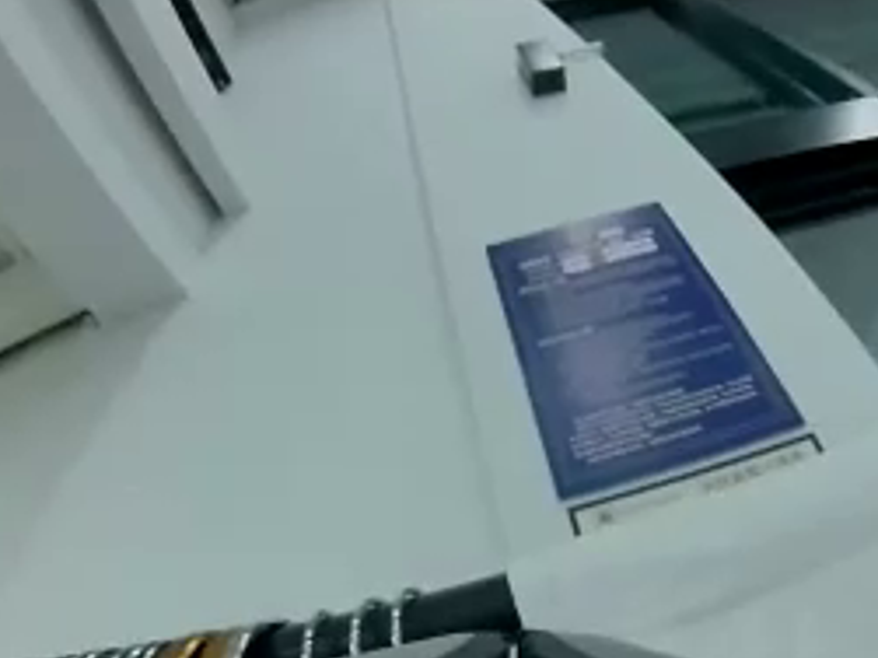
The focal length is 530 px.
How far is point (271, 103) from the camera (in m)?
1.531
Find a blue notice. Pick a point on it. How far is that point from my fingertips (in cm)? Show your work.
Where the fingertips would meet: pixel (547, 620), depth ≈ 11.0 cm
Blue notice: pixel (652, 362), depth ≈ 65.6 cm
Forward = object depth - fingertip depth = 65.6 - 11.0 = 54.6 cm
Right of the fingertips ≈ 17.1 cm
Down from the fingertips ≈ -7.3 cm
Total distance = √(forward² + right² + down²) = √(54.6² + 17.1² + (-7.3)²) = 57.7 cm
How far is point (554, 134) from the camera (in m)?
1.030
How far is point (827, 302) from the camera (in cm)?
66.4
